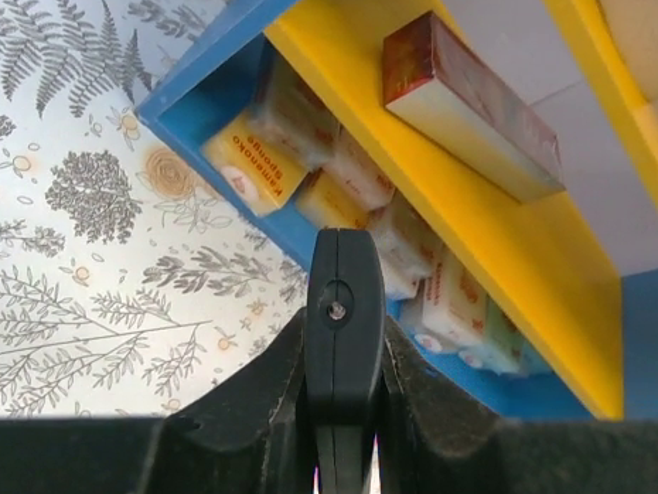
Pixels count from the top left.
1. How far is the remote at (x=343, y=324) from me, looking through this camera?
The depth is 9.3 centimeters.
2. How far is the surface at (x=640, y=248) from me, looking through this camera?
The depth is 63.9 centimeters.
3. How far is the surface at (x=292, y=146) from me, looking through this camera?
The depth is 41.9 centimeters.
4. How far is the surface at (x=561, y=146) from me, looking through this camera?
The depth is 75.8 centimeters.
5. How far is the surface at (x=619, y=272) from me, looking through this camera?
The depth is 63.4 centimeters.
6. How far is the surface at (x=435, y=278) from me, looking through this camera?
The depth is 50.9 centimeters.
